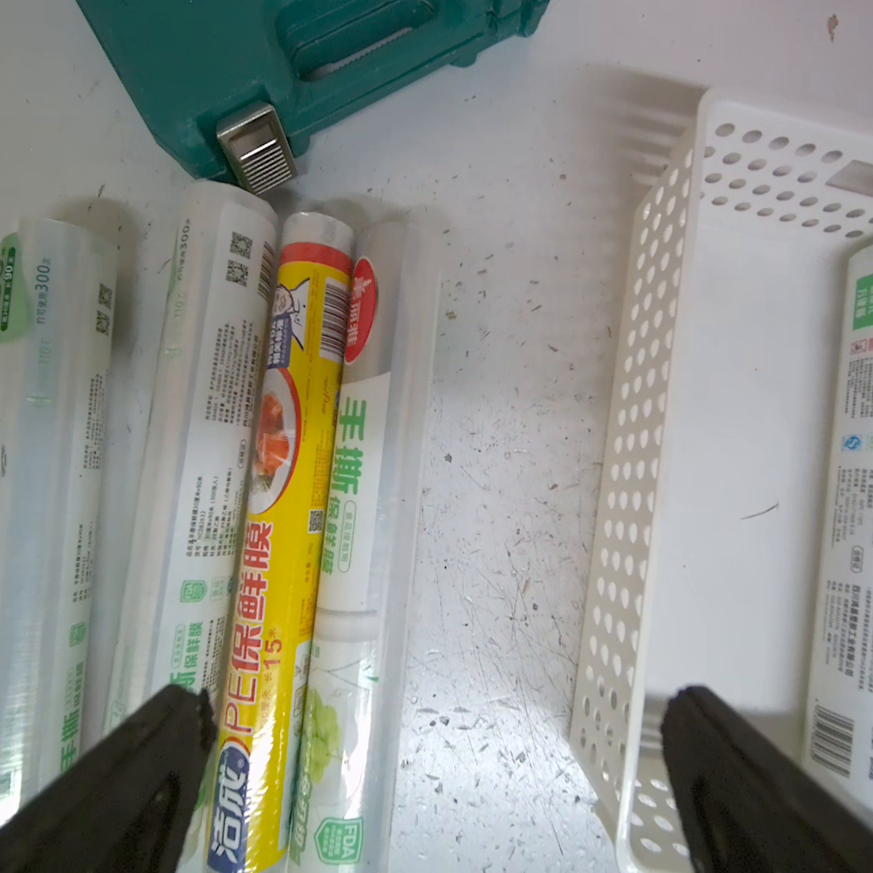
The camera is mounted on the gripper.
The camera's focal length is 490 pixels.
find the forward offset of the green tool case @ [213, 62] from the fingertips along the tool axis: ~227 millimetres
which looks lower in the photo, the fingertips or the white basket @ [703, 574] the fingertips
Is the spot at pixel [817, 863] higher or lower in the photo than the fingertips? lower
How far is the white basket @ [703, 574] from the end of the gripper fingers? ~254 millimetres
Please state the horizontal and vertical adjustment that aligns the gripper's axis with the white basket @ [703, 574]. 159 millimetres right, 114 millimetres down
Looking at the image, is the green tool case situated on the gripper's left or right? left
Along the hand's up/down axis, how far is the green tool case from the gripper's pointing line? 133 millimetres up
